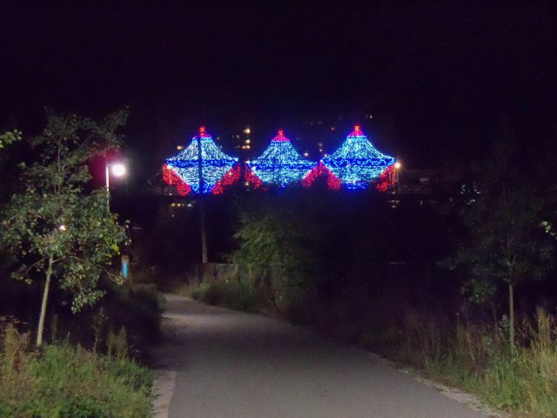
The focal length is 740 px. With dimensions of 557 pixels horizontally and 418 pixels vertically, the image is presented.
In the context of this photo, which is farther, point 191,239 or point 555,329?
point 191,239

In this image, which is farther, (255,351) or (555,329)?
(255,351)

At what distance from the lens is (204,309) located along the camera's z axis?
1169 inches

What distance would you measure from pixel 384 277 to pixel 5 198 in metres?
12.9

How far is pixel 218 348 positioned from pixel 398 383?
5774 millimetres

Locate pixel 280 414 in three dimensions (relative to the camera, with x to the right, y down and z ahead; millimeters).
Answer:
(28, 2627, 9430)

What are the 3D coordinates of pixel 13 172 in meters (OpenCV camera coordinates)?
(-3.93, -0.54, 10.90)

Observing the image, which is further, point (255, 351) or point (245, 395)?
point (255, 351)

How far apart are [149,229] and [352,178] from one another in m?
28.2

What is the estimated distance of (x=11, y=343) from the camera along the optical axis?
9.03m

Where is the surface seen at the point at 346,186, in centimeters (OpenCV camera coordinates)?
(230, -75, 2475)

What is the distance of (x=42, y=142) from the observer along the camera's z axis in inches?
432

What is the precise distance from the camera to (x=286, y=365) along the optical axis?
13.7 m

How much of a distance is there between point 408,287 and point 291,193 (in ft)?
19.5

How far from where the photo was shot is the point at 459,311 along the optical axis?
1466 centimetres

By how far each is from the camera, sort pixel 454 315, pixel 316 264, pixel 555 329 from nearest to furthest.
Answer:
pixel 555 329
pixel 454 315
pixel 316 264

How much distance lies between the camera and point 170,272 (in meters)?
49.3

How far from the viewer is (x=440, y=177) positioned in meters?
13.3

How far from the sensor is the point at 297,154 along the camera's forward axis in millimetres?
61562

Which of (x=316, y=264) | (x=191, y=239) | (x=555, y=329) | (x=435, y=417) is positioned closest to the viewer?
(x=435, y=417)

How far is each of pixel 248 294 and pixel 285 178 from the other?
477 cm

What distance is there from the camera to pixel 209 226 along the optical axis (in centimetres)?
5238

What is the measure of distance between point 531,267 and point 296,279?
1259 centimetres
